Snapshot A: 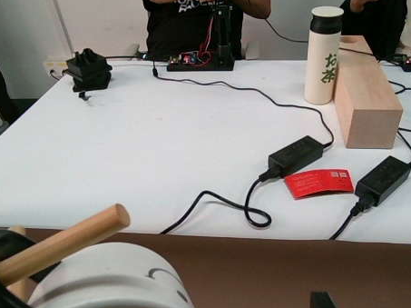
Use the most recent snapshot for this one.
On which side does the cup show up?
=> right
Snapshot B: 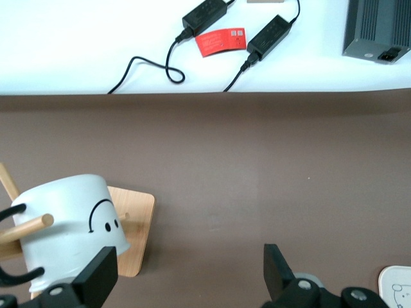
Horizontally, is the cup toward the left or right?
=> left
